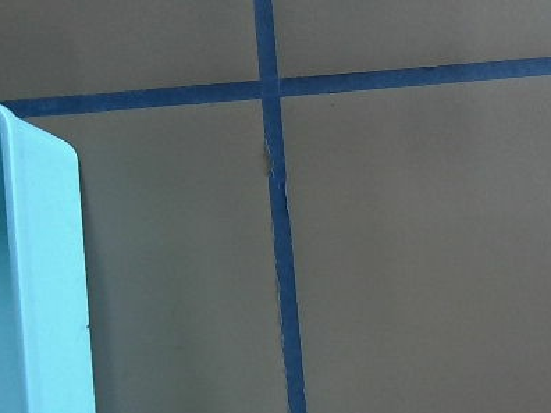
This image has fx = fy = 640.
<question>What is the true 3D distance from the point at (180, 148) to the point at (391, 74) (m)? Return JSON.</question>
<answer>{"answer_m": 0.125}</answer>
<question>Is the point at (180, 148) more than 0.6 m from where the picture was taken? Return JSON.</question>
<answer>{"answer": false}</answer>
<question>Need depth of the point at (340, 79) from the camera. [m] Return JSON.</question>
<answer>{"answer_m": 0.358}</answer>
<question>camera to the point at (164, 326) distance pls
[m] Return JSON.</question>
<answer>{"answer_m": 0.365}</answer>
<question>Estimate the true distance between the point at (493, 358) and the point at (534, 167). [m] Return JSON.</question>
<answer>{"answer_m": 0.111}</answer>
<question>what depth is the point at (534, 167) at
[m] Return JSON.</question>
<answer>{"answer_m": 0.354}</answer>
